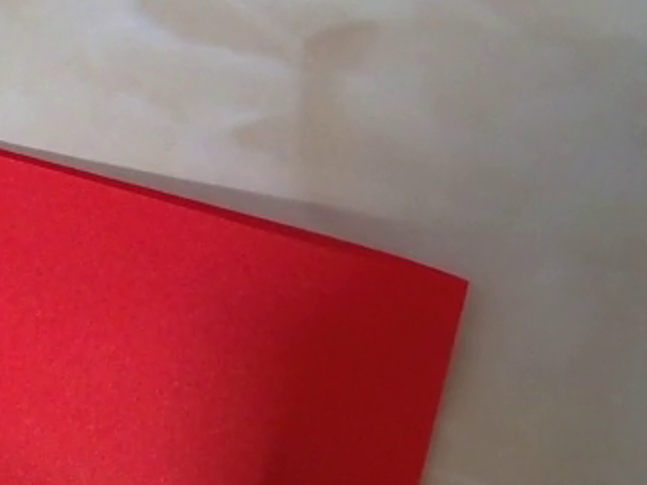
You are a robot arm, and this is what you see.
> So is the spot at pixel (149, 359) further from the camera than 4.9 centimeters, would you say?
Yep.
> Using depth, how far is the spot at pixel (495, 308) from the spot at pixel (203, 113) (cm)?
Approx. 4.0 centimeters.
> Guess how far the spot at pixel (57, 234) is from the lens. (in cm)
Approx. 9.7 centimeters.
